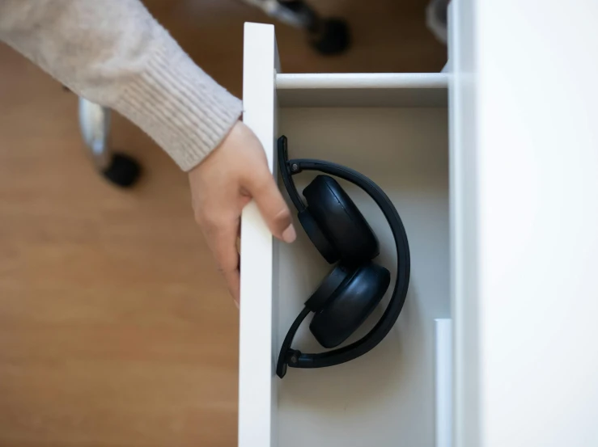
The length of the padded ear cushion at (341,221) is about 70 mm.
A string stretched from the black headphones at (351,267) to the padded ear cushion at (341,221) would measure 44 mm.
